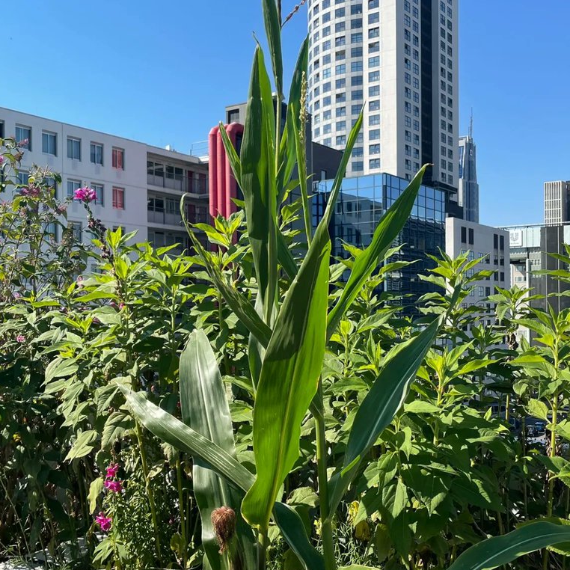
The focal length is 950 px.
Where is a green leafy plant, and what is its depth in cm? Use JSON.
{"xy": [280, 421], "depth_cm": 161.3}
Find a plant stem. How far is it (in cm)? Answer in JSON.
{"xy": [328, 545], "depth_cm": 172.7}
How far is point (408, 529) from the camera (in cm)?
194.0
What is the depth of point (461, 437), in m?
2.00
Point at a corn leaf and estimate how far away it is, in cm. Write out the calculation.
Pixel: (290, 381)
Edge pixels: (255, 526), (322, 230)
Apparent span = sqrt((322 - 255)**2 + (526 - 230)**2) = 303 px
Physical span ~ 50.7 cm
Distance = focal length * physical span / apparent span = 950 * 50.7 / 303 = 159.0 cm
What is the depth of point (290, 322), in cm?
150.5
